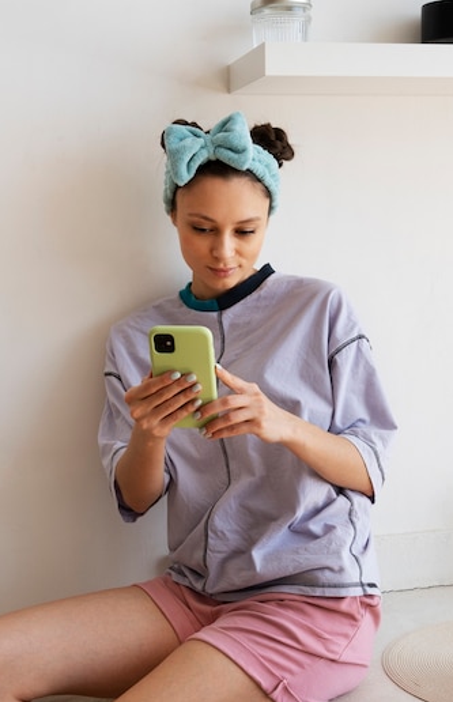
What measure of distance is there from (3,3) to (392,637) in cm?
108

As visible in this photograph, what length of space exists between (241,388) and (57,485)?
0.45 m

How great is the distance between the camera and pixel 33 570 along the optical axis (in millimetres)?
1686

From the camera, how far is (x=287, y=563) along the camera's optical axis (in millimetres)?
1465

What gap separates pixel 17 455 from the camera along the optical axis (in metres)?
1.66

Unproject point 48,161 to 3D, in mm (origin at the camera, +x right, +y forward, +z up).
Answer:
(-258, 1596, 275)

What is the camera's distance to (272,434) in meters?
1.37

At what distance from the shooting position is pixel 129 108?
162cm

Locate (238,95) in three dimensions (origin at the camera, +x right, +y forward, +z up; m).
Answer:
(0.02, 1.67, 0.38)

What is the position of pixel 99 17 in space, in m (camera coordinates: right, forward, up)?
(-0.18, 1.59, 0.48)

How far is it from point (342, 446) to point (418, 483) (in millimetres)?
430

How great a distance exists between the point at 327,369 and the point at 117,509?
40cm

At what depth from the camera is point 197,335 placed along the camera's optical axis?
1.31 metres

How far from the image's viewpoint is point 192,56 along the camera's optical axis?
5.37 feet

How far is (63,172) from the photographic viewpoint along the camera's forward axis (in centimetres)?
161

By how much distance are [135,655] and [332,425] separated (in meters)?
0.41

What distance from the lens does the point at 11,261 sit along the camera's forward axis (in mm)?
1607

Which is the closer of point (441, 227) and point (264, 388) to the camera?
point (264, 388)

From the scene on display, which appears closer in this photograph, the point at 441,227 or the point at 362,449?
the point at 362,449

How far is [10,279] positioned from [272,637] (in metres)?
0.64
